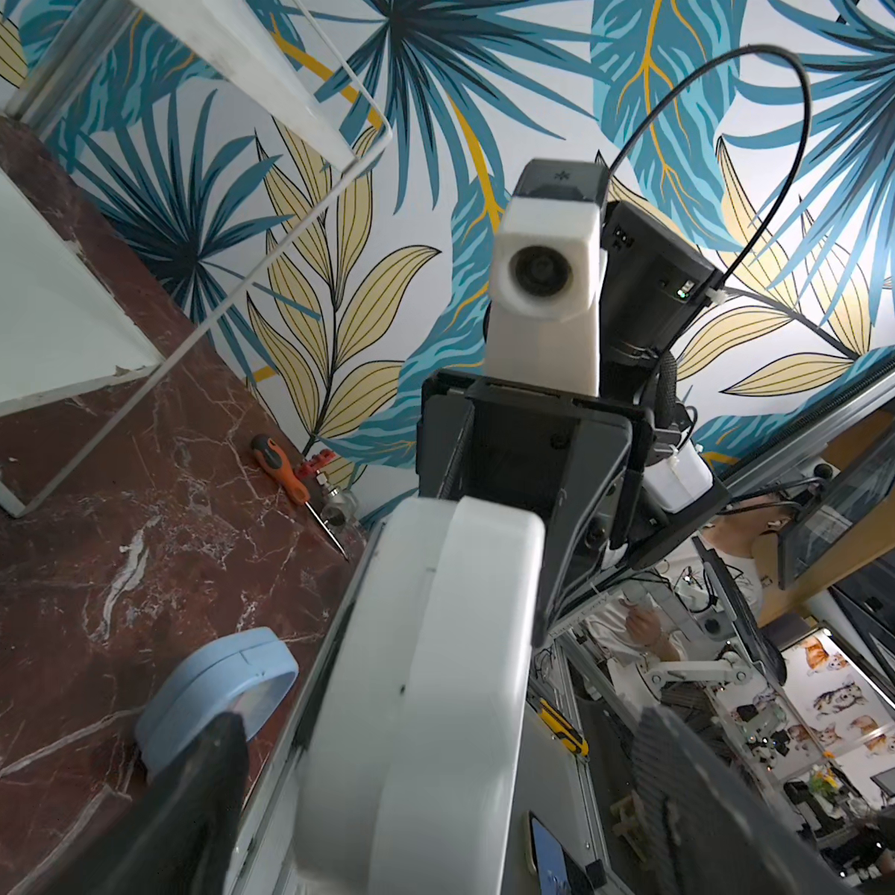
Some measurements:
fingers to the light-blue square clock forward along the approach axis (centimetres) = 15.3
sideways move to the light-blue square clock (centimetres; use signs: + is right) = -13.7
